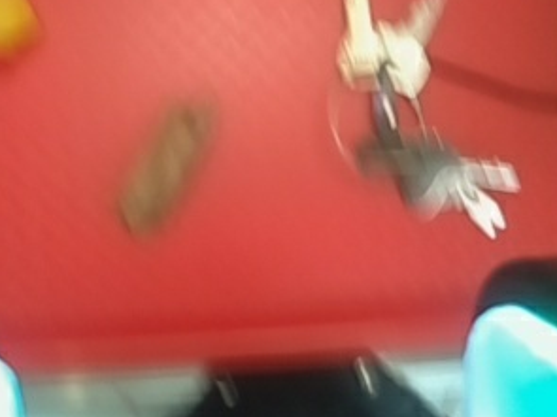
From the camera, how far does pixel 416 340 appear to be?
0.29 m

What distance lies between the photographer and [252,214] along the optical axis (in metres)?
0.27

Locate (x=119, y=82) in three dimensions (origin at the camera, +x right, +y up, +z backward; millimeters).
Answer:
(-68, 54, -262)

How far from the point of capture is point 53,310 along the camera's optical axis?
26.9 centimetres

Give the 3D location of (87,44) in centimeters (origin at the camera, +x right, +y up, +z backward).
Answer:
(-8.2, 7.0, -25.9)

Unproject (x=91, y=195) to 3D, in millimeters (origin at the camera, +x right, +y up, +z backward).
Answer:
(-80, 5, -265)

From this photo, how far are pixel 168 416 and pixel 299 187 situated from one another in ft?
0.38

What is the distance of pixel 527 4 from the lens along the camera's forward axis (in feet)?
0.91

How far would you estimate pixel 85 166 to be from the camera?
26.4 centimetres

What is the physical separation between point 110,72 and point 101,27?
0.02 meters

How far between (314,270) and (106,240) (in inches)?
3.59

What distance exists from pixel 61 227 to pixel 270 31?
124 millimetres

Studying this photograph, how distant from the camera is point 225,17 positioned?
264 mm

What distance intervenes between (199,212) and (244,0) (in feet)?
0.31

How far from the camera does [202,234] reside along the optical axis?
0.27m

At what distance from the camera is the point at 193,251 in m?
0.27

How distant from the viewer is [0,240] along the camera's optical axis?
26.4cm

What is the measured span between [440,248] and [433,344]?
0.04 m
